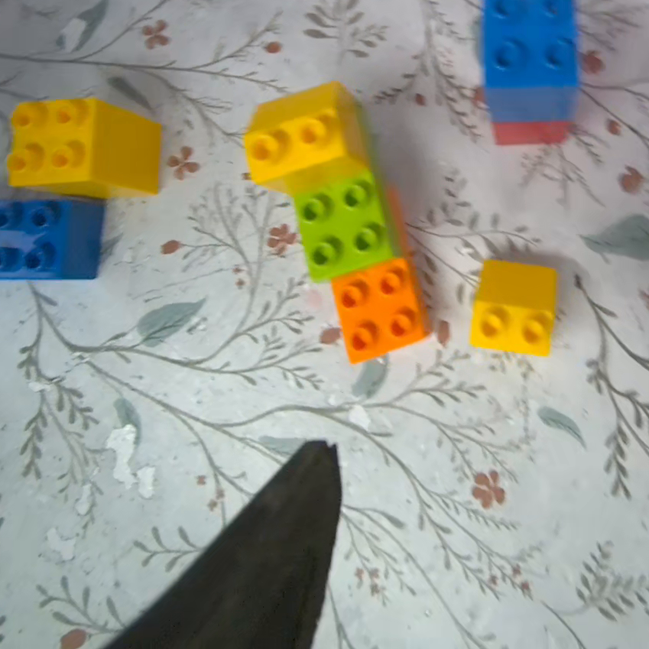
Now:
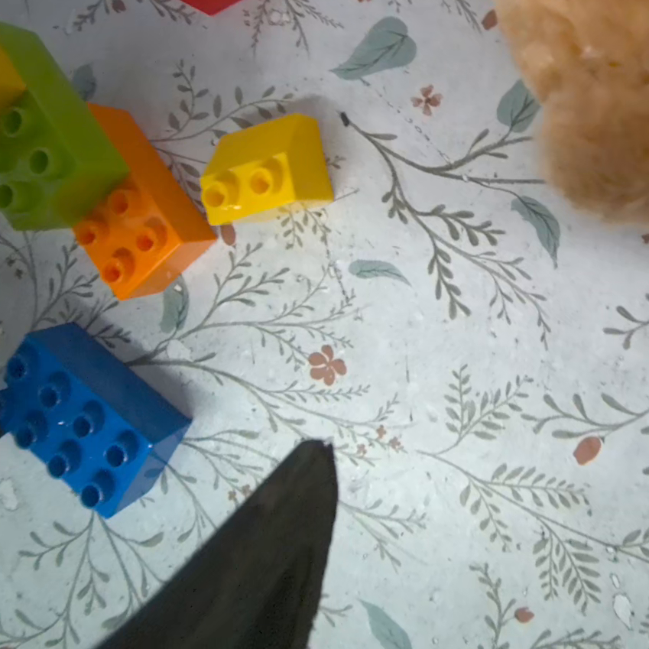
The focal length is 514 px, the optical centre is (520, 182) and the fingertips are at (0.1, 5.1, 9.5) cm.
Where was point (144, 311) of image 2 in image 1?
[342, 368]
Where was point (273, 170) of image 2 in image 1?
[543, 325]
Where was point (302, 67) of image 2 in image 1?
[557, 222]
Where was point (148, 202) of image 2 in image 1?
[409, 293]
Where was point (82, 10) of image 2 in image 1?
[387, 89]
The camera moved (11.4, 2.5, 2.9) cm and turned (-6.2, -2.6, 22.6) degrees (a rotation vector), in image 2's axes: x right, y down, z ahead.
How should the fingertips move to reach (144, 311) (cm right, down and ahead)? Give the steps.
In image 1: (342, 368)
Lens distortion: small
With the camera's turn undone = (342, 368) rotated by (6.2, 2.6, -22.6) degrees = (443, 353)
Disparity in x = 443 − 144 = 299 px
Pixels from centre = 443 − 520 = -77 px
Depth = (focal length × move right − pixels from centre × move ahead) ÷ disparity = (514 × 11.4 − (-77) × 2.9) ÷ 299 = (5859.6 − (-223.3)) ÷ 299 = 6082.9 ÷ 299 = 20.3 cm
Right of the camera ≈ -14.9 cm
Down from the camera ≈ 4.8 cm
From the fingertips = (right, down, depth) − fingertips = (-14.9, 4.8, 20.3) − (0.1, 5.1, 9.5) = (-15.0, -0.3, 10.8) cm
Between the fingers? no
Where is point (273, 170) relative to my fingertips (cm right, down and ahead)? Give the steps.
In image 1: (543, 325)
Lens distortion: small
With the camera's turn undone = (543, 325) rotated by (6.2, 2.6, -22.6) degrees = (607, 245)
Disparity in x = 607 − 273 = 334 px
Pixels from centre = 607 − 520 = 87 px
Depth = (focal length × move right − pixels from centre × move ahead) ÷ disparity = (514 × 11.4 − 87 × 2.9) ÷ 334 = (5859.6 − 252.3) ÷ 334 = 5607.3 ÷ 334 = 16.8 cm
Right of the camera = (x − centre x) × depth ÷ focal length = (273 − 520) × 16.8 ÷ 514 = -8.1 cm
Down from the camera = (y − centre y) × depth ÷ focal length = (170 − 182) × 16.8 ÷ 514 = -0.4 cm
From the fingertips = (right, down, depth) − fingertips = (-8.1, -0.4, 16.8) − (0.1, 5.1, 9.5) = (-8.2, -5.5, 7.3) cm
Between the fingers? no
